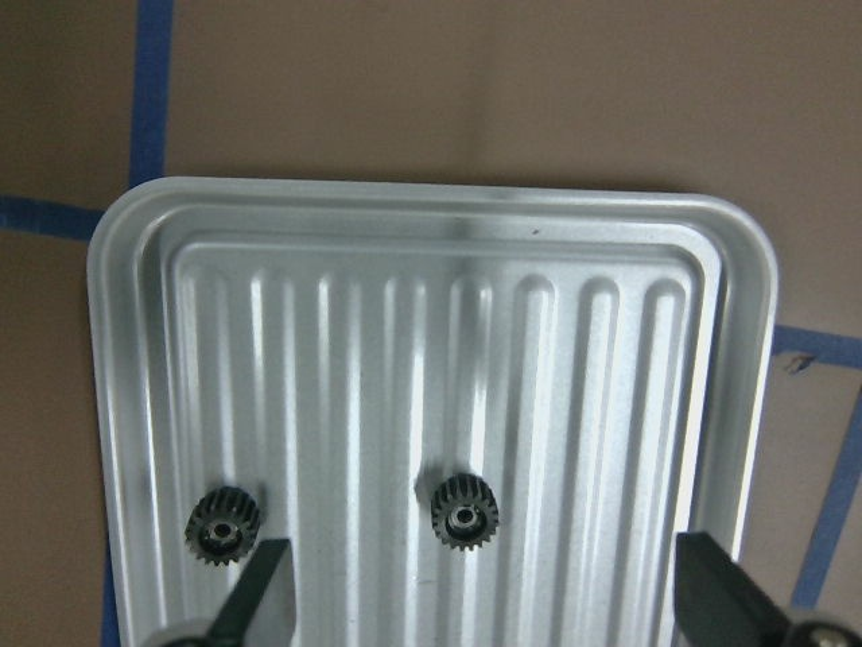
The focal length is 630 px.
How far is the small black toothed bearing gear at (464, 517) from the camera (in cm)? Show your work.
Actual size ≈ 2.2 cm
Edges: (454, 476), (472, 547)
Apparent size = √((472 - 454)² + (547 - 476)²) = 73 px
Depth = focal length × actual size / apparent size = 630 × 2.2 / 73 = 19.0 cm
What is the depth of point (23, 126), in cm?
17.9
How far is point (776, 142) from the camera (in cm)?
18.6
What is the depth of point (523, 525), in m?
0.209
